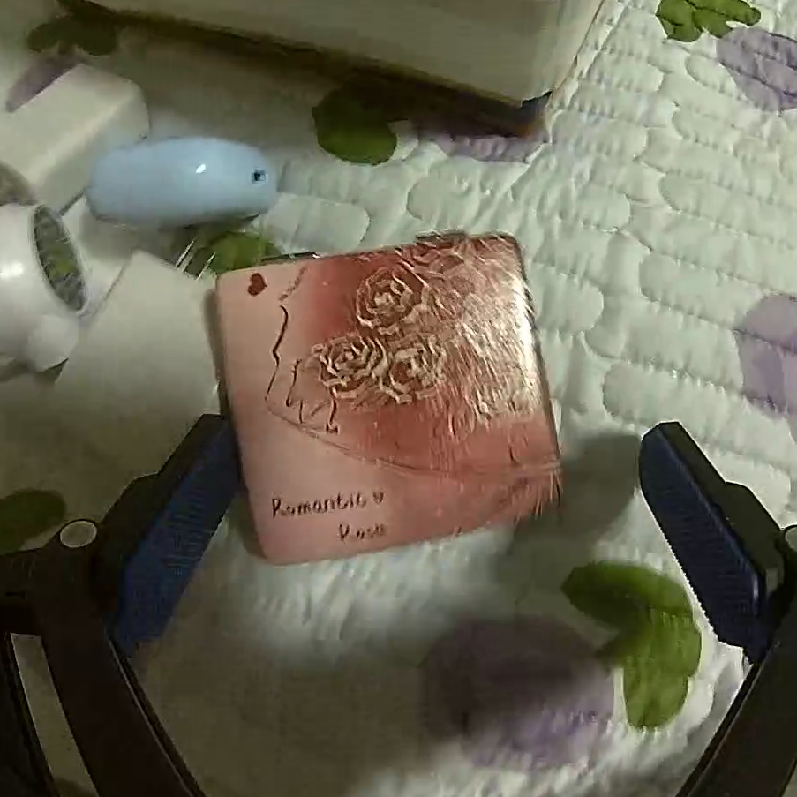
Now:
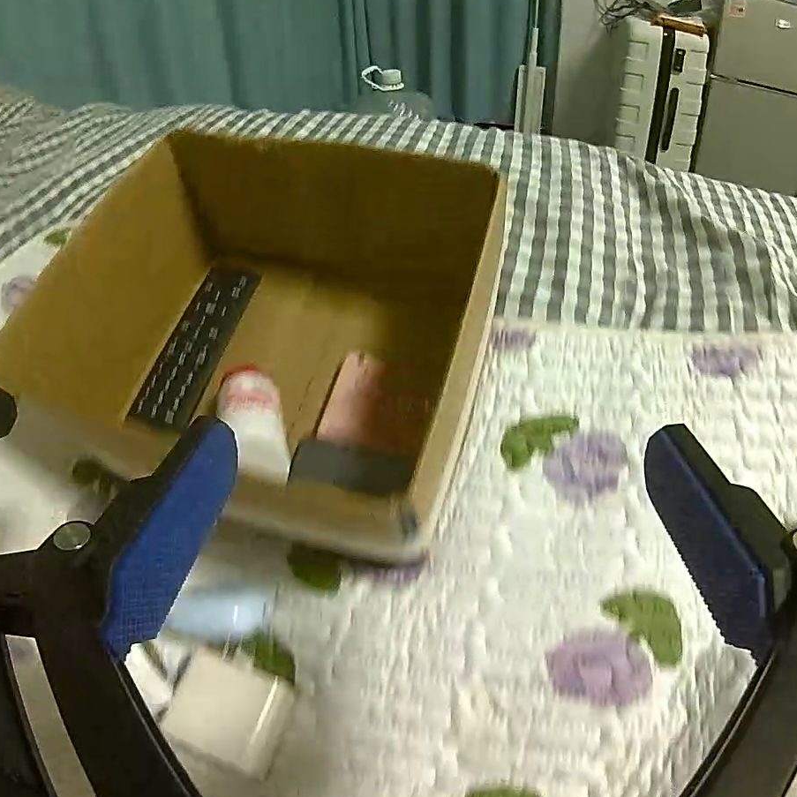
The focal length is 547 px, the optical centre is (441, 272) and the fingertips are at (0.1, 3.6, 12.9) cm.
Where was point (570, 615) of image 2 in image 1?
[771, 258]
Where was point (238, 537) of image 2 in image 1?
[239, 89]
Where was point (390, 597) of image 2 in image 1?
[480, 174]
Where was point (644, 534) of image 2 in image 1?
out of view
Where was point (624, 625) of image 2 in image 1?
out of view
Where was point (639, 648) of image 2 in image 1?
out of view
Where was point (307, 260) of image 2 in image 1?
out of view
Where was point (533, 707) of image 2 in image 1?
[708, 415]
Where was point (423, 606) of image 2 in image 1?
[537, 196]
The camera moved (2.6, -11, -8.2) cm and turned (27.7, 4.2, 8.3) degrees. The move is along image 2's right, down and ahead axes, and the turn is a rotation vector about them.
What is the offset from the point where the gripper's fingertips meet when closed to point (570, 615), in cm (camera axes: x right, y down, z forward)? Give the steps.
Same point in image 1: (771, 258)
Lens distortion: large, but it mostly cancels out here
Without the rotation = (771, 258) rotated by (-27.7, -4.2, -8.3) degrees = (758, 485)
Disparity in x = 758 - 570 = 188 px
Pixels from centre = 758 - 441 = 317 px
Depth = (focal length × move right - pixels from centre × move ahead) / disparity = (547 × 2.6 - 317 × (-8.2)) / 188 = (1422.2 - (-2599.4)) / 188 = 4021.6 / 188 = 21.4 cm
Right of the camera ≈ 6.0 cm
Down from the camera ≈ 16.1 cm
Offset = (right, down, depth) - fingertips = (6.0, 16.1, 21.4) - (0.1, 3.6, 12.9) = (5.9, 12.5, 8.5) cm
Between the fingers? no
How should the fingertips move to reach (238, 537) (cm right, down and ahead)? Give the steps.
Same point in image 1: (239, 89)
Lens distortion: too large to triangulate
Estimated depth ≈ 25.2 cm
Right of the camera ≈ -10.8 cm
Down from the camera ≈ 14.1 cm
Offset = (right, down, depth) - fingertips = (-10.8, 14.1, 25.2) - (0.1, 3.6, 12.9) = (-10.9, 10.5, 12.3) cm
Between the fingers? no
